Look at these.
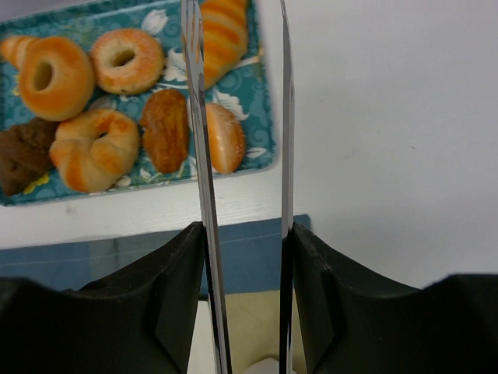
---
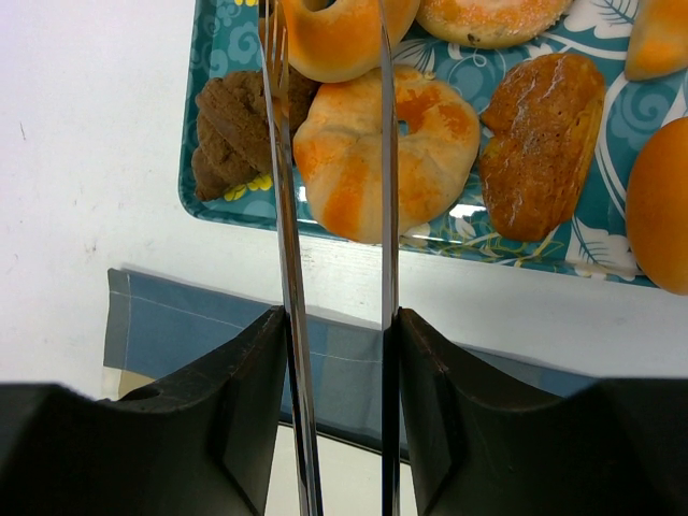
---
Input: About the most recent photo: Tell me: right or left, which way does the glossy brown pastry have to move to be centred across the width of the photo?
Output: Left
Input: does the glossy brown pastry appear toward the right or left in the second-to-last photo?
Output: Left
